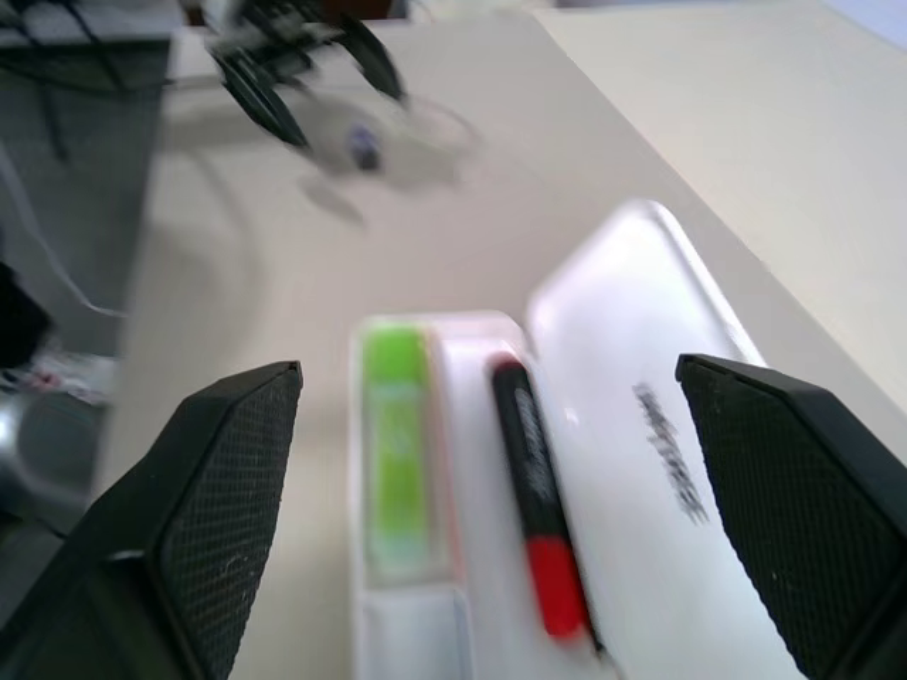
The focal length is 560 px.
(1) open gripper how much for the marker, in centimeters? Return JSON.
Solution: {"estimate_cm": 1.7}
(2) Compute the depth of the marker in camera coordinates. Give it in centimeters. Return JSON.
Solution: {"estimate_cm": 23.1}
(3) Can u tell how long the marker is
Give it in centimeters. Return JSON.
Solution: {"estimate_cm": 12.4}
